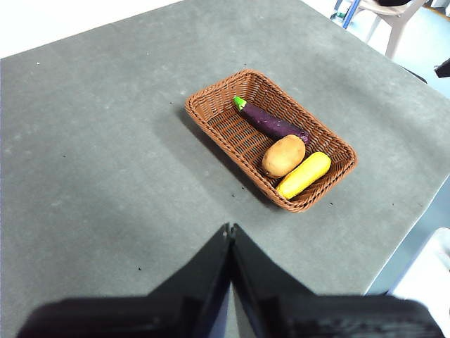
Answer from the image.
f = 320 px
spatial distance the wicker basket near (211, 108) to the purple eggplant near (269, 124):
4.7 inches
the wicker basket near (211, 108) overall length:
11.5 inches
